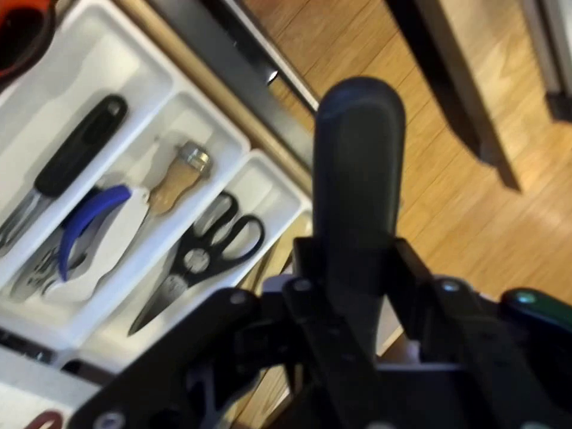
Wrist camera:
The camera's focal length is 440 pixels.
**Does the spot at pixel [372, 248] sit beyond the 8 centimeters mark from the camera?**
yes

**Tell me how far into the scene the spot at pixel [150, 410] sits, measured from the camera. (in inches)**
3.2 inches

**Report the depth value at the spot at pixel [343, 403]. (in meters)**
0.074 meters

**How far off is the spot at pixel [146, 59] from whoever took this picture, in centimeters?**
36.9 centimeters

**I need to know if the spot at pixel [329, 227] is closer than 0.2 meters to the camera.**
yes

